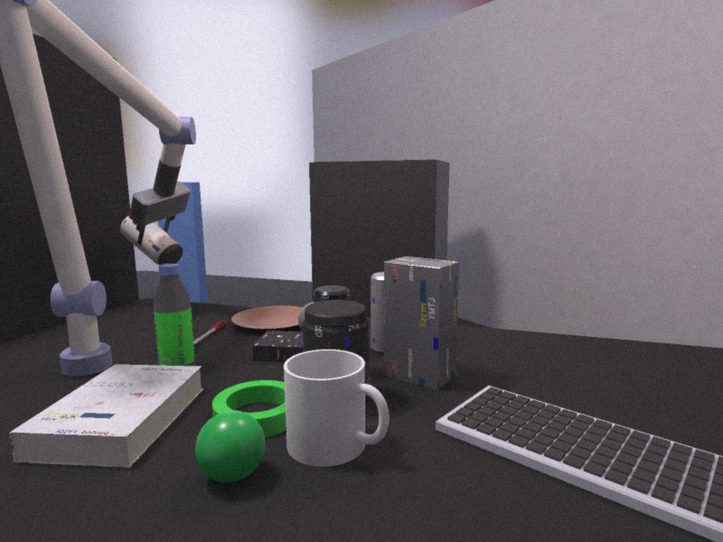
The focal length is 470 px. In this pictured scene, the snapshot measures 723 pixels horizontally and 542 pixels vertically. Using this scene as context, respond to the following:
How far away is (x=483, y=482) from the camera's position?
462 mm

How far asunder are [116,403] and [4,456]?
11.7 centimetres

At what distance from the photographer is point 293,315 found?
40.19 inches

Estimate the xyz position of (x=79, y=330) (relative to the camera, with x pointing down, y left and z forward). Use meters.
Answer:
(0.090, 0.427, 0.715)

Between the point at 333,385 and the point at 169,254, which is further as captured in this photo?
the point at 169,254

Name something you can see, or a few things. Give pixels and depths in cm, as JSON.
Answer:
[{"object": "ball", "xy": [230, 446], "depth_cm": 43.8}, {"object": "book", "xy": [107, 417], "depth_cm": 52.3}, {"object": "keyboard", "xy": [597, 457], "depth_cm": 47.3}, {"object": "box", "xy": [420, 320], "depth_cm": 66.3}]

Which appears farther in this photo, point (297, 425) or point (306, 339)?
point (306, 339)

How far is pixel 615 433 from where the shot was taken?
0.519 metres

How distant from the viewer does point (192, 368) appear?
66.1 centimetres

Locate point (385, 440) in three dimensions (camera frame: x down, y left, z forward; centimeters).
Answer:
(19.3, -2.7, 53.9)

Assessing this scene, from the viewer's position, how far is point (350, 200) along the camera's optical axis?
2792 mm

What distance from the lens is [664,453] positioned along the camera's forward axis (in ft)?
1.571

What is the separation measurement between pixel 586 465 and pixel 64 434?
1.729 feet

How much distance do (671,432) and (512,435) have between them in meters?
0.198

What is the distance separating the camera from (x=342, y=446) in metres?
0.491

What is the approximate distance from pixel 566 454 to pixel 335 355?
0.871 feet

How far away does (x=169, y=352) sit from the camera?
71.3cm

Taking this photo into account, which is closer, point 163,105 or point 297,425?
point 297,425
